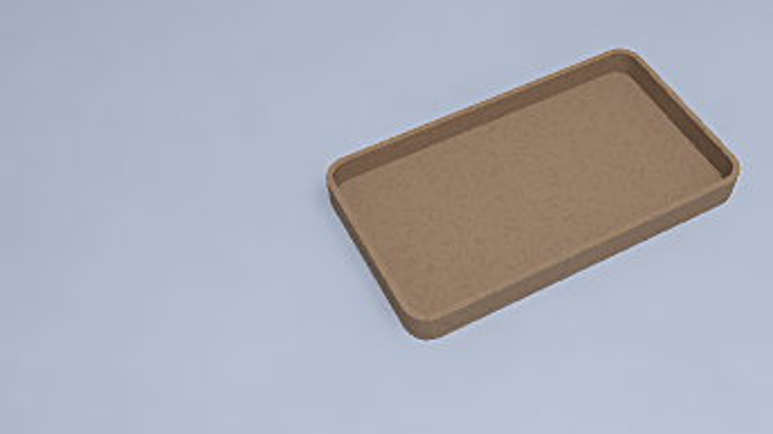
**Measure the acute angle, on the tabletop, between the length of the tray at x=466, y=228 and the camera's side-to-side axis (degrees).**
26

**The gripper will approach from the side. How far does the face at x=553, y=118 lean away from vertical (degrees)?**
90

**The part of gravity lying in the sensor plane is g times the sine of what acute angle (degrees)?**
37

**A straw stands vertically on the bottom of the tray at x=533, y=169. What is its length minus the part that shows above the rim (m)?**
0.01

